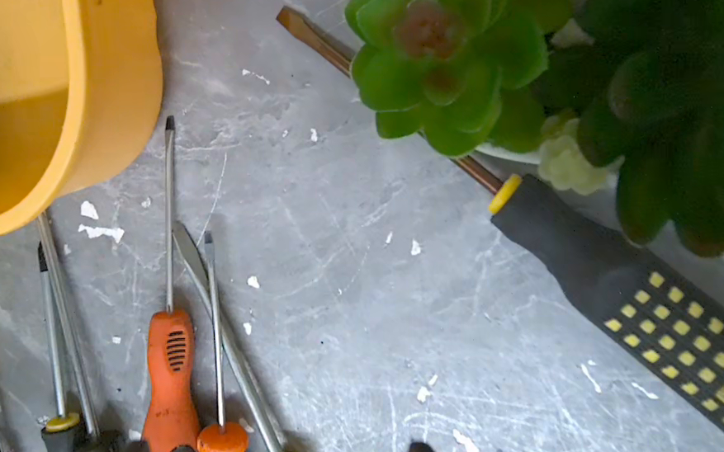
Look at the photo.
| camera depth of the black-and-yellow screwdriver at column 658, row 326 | 17.5 centimeters |
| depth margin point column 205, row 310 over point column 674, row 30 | 11.3 centimeters |
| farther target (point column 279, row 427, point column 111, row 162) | point column 279, row 427 |
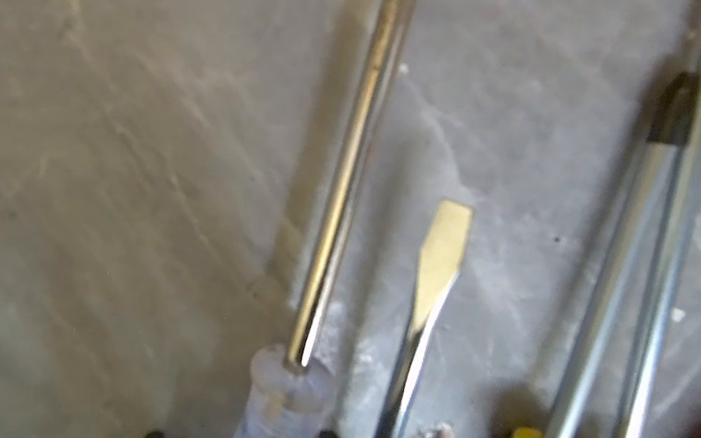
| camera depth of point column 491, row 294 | 11.3 centimeters |
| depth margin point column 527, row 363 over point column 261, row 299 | 3.0 centimeters |
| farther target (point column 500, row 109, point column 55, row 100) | point column 500, row 109 |
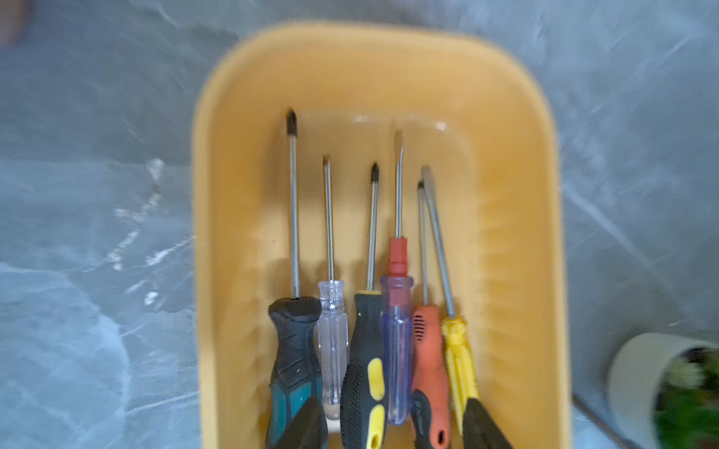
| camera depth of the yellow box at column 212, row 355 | 12.8 centimeters |
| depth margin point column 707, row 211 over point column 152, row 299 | 5.2 centimeters |
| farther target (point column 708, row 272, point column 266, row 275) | point column 708, row 272 |
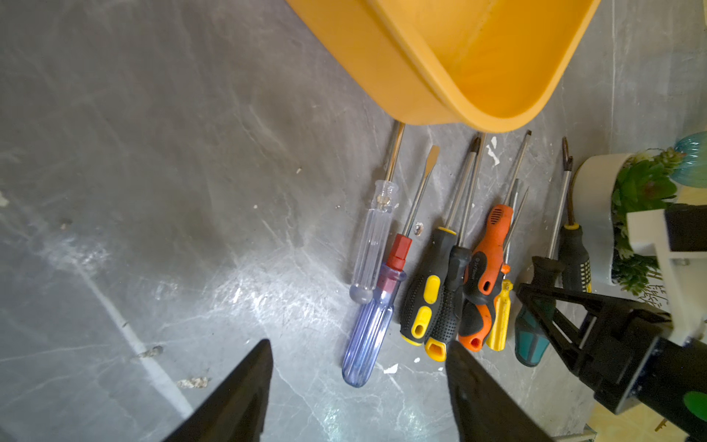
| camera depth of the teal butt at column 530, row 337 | 26.0 centimeters |
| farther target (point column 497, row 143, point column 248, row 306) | point column 497, row 143 |
